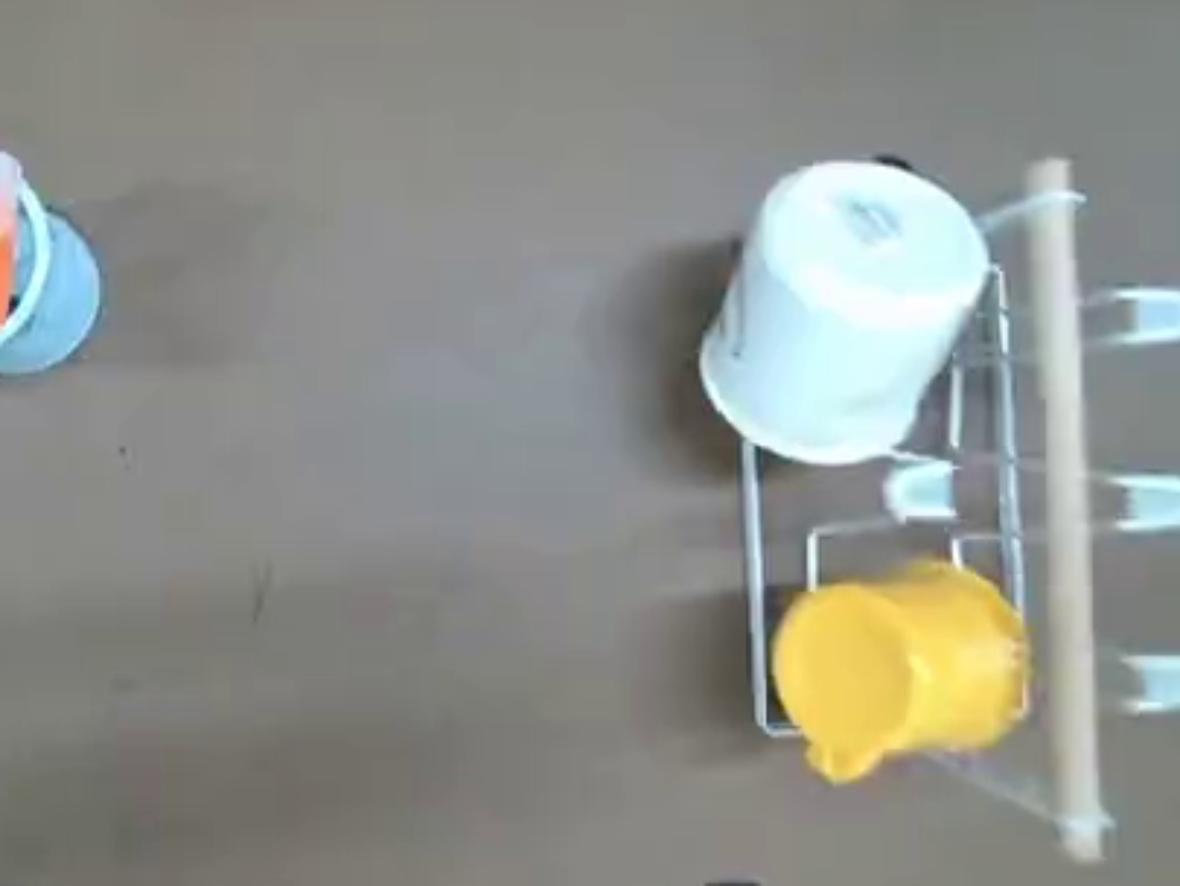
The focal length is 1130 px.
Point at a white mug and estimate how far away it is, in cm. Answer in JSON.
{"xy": [840, 348], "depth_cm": 41.8}
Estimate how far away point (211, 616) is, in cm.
56.5
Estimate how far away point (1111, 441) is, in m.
0.568
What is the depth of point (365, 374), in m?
0.563
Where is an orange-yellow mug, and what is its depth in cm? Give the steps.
Position in the image: (901, 660)
Opposite edges: (780, 696), (1026, 636)
Size in the image = √((1026 - 780)² + (696 - 636)²) = 253 px
Real size ≈ 9.8 cm
Depth = focal length · real size / size in the image = 1130 · 9.8 / 253 = 43.8 cm
